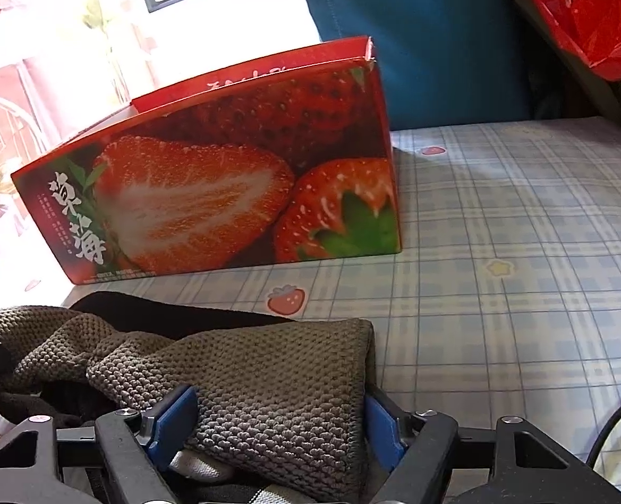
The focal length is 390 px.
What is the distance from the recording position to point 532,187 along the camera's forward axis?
11.91 inches

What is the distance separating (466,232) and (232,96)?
180mm

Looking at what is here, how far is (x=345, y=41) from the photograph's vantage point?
38.6 centimetres

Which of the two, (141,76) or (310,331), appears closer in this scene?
(310,331)

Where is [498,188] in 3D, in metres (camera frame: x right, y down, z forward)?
(0.162, -0.058, 0.313)

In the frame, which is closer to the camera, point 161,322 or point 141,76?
point 161,322

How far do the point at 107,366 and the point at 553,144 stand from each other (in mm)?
462

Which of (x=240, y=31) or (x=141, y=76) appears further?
(x=240, y=31)

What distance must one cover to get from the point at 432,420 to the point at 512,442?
0.079 feet

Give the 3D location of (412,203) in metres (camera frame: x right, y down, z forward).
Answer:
(0.084, -0.042, 0.321)

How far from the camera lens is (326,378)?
145 millimetres

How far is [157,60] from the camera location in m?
0.98

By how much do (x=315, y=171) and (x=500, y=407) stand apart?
0.544 feet

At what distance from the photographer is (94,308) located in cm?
25.8

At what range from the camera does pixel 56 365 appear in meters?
0.17

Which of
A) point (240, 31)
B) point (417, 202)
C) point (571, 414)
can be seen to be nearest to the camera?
point (571, 414)

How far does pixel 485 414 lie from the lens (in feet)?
0.50

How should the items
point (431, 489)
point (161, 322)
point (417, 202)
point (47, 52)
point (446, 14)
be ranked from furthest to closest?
1. point (47, 52)
2. point (446, 14)
3. point (417, 202)
4. point (161, 322)
5. point (431, 489)

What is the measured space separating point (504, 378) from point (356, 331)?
7.6cm

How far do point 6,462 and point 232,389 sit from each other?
0.10m

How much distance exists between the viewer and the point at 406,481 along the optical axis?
2.42 inches

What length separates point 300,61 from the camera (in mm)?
404

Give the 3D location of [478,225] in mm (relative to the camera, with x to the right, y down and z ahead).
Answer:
(123, -22, 272)
